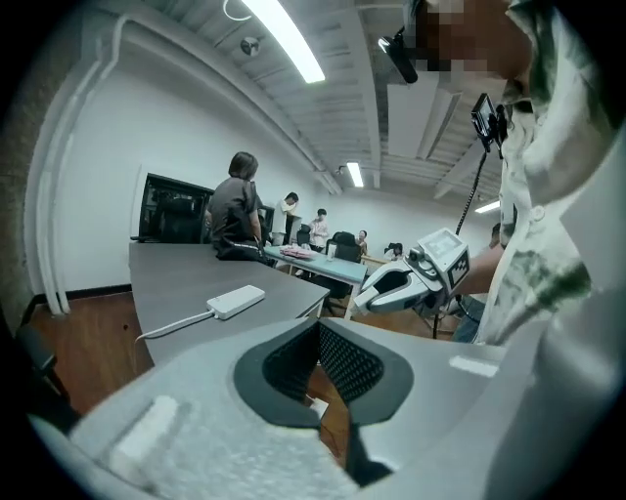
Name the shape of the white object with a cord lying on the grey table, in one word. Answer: Rectangular
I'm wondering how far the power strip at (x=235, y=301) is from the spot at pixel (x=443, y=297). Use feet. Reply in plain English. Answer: approx 2 ft
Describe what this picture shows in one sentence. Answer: A fisheye view from a gripper shows an office-like room with tables, chairs and several people, including someone close by in a patterned shirt with a white device at their hand.
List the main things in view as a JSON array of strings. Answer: ["people", "tables", "office chairs", "white power strip", "ceiling lights", "white pipes", "handheld device", "gripper jaws", "wooden floor"]
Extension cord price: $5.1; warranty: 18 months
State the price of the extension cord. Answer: The extension cord costs $5.1.
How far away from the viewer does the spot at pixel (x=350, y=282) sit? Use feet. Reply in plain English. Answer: Approximately 4 ft.
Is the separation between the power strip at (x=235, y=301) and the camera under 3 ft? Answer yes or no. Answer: Yes.
